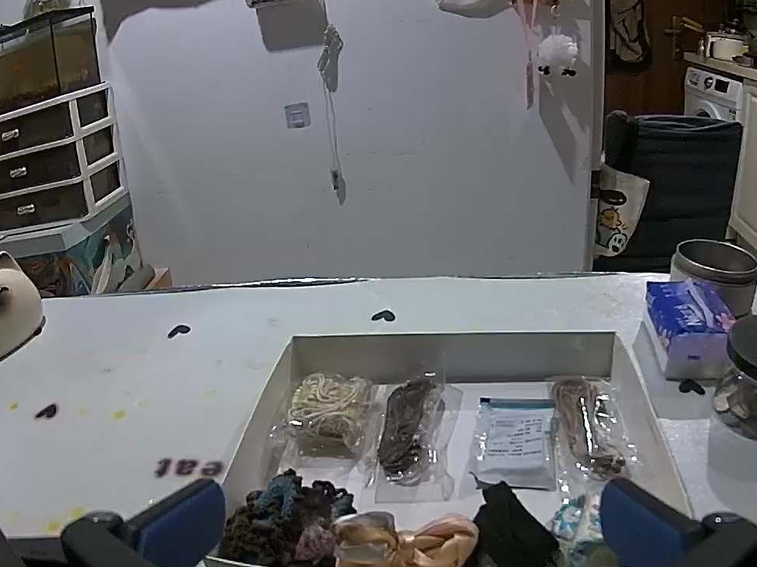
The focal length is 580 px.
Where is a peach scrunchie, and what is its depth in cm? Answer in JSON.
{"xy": [367, 540], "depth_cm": 34.8}
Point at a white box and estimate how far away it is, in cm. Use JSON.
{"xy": [519, 364], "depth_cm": 56.2}
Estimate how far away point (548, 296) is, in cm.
71.3
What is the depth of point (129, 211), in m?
1.361
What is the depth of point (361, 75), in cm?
119.6
